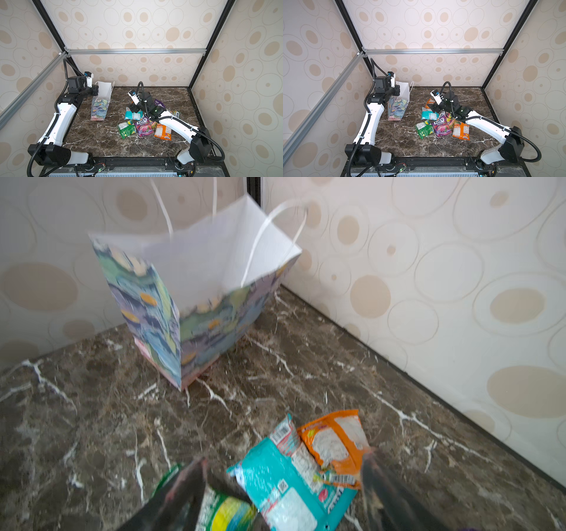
1. To center the gripper on the orange packet at column 337, row 439, go left or right? Answer in a sentence.
Relative to the end effector, the orange packet at column 337, row 439 falls on the right.
2. What's the left-right and up-down distance between where the gripper is pointing and the teal packet at column 284, row 493 in inches? Answer in a sentence.
Aligning the claw with the teal packet at column 284, row 493 in the end effector's frame takes 0.1 in to the right and 8.2 in down.
3. The orange packet at column 337, row 439: how far in front of the fingers, along the direction the hand points in inches? Answer in a sentence.
The remaining forward travel before the fingers are even with the orange packet at column 337, row 439 is 6.3 in.
